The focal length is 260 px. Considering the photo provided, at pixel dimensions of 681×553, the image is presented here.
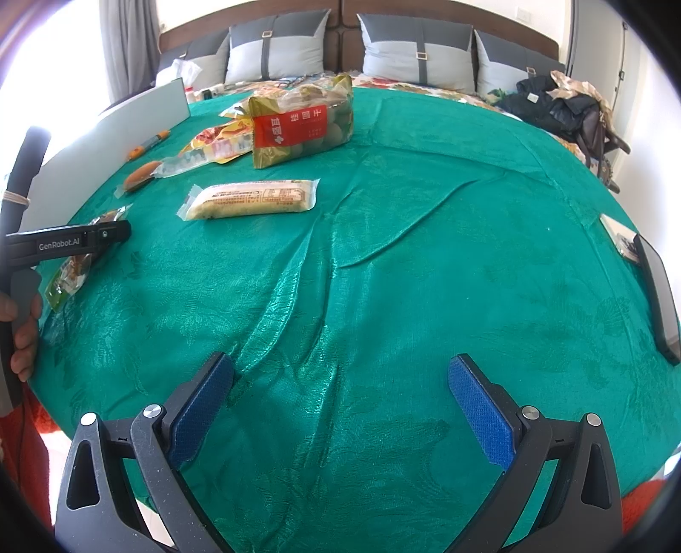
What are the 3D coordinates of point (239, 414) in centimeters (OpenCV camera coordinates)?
(-4.2, 5.8, 9.8)

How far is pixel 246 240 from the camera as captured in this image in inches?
6.44

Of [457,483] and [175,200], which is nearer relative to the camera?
[457,483]

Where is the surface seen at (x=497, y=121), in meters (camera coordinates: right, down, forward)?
(0.322, -0.321, 0.380)

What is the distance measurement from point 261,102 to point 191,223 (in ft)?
0.391

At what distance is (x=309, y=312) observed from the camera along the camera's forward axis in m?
0.130

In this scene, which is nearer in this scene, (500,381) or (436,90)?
(500,381)

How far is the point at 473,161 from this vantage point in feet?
0.783

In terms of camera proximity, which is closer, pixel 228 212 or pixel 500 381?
pixel 500 381

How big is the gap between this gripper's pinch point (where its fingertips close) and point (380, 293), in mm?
38

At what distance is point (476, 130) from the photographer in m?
0.315

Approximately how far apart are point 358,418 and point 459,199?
0.180 meters

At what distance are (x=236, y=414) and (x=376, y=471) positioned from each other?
0.063m

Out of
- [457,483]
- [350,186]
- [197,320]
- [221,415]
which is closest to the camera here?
[457,483]

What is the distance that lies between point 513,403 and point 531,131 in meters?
0.604

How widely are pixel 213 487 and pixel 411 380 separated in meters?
0.100

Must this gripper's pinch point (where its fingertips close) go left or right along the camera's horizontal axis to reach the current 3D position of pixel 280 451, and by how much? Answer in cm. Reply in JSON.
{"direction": "left", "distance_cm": 2.4}

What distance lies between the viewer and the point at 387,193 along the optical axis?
19.3 centimetres

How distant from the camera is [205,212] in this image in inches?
6.64

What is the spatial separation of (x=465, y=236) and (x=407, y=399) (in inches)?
4.61

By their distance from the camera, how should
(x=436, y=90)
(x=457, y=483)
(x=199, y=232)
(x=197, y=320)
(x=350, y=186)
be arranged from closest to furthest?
1. (x=457, y=483)
2. (x=197, y=320)
3. (x=199, y=232)
4. (x=350, y=186)
5. (x=436, y=90)

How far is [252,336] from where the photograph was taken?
0.399ft

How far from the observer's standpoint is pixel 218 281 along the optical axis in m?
0.142

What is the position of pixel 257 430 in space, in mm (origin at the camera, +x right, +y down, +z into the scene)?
(-33, 63, 94)

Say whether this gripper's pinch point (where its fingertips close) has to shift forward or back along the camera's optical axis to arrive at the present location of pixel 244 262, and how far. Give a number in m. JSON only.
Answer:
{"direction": "forward", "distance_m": 0.022}

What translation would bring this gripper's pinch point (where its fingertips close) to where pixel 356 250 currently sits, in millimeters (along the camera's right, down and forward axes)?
(10, -55, 26)

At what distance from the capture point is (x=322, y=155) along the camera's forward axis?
0.778 feet
